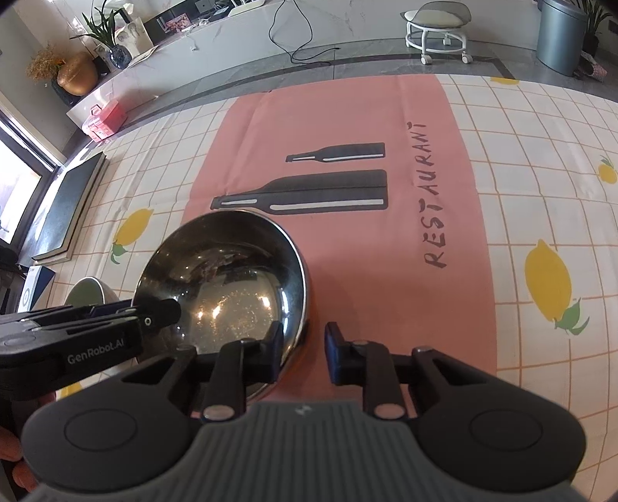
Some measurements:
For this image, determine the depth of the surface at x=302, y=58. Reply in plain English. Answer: Estimated at 119.8 cm.
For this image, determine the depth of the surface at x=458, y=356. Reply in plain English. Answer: Estimated at 17.2 cm.
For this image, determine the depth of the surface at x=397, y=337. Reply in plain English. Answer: Estimated at 19.0 cm.
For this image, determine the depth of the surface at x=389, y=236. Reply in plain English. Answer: Estimated at 22.6 cm.
